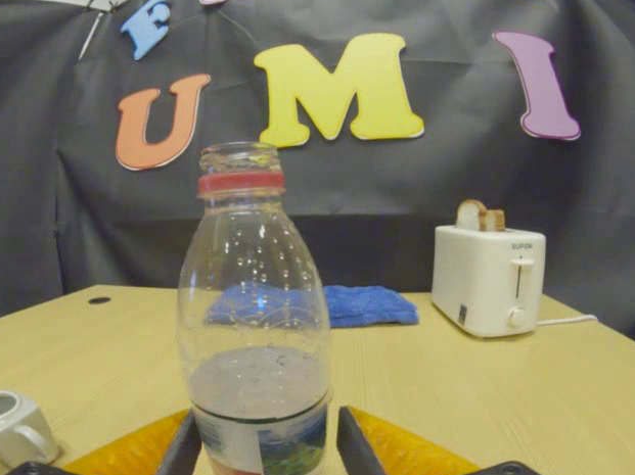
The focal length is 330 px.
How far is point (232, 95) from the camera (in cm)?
71.0
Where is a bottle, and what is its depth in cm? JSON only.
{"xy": [254, 316], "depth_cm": 10.2}
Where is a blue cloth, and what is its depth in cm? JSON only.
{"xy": [363, 305], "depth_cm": 53.2}
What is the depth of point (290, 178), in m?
0.68
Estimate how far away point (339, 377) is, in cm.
33.6
